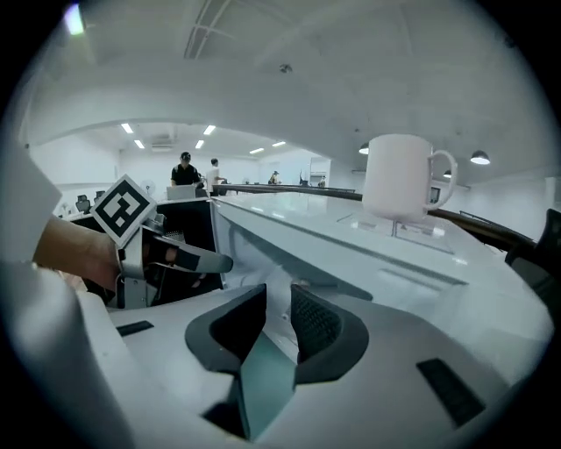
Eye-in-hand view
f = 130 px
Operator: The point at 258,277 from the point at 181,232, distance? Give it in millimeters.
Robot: 216
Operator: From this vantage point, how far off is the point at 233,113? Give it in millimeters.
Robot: 2106
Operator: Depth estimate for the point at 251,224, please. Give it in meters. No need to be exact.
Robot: 0.15
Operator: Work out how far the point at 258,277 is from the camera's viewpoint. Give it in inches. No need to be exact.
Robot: 13
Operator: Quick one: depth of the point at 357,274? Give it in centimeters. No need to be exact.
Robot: 8
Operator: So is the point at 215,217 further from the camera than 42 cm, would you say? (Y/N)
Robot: N
